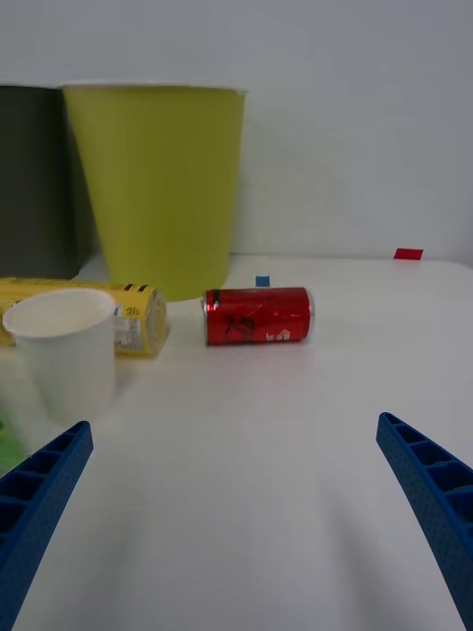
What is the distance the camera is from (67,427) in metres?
0.280

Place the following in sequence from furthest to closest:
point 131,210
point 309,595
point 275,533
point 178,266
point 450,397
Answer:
point 178,266 > point 131,210 > point 450,397 > point 275,533 > point 309,595

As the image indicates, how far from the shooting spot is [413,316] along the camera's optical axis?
0.447 meters

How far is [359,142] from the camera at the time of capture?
0.545 m

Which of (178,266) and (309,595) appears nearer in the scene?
(309,595)

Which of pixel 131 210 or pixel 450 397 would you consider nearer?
pixel 450 397

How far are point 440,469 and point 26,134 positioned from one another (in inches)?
18.17

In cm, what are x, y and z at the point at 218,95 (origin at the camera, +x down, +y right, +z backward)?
(-21.4, -1.6, -37.1)

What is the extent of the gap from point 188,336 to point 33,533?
303mm

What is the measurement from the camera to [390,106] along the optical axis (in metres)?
0.523

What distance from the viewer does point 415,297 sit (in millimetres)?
496

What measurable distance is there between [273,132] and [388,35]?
0.589ft

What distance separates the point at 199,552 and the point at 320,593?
63 mm

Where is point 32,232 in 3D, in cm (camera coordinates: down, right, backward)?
(-9.9, -23.8, -45.0)

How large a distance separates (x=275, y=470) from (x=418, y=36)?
0.551 metres

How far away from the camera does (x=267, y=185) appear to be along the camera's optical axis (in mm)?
572

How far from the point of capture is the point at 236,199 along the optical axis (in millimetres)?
581

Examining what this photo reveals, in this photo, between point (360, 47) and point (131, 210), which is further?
point (360, 47)

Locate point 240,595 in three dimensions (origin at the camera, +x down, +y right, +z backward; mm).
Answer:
(134, 3, -183)

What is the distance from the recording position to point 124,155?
382 mm

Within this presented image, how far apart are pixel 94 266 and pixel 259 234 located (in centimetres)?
25.5

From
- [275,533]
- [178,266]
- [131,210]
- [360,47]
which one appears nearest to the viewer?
[275,533]

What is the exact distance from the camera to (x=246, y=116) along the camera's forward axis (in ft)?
1.721
